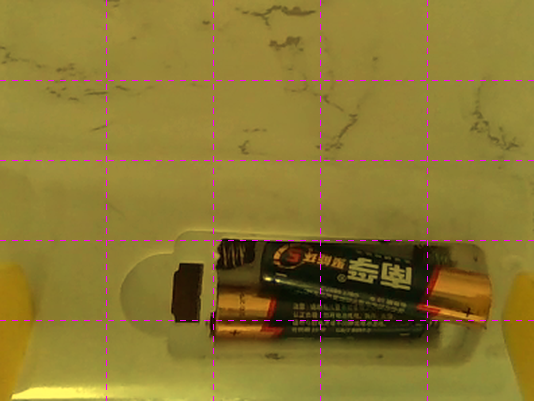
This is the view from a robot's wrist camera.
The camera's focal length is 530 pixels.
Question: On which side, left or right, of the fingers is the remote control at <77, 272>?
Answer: Left.

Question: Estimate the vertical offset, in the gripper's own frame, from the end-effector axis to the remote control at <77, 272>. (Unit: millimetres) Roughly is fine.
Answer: Up by 5 mm.

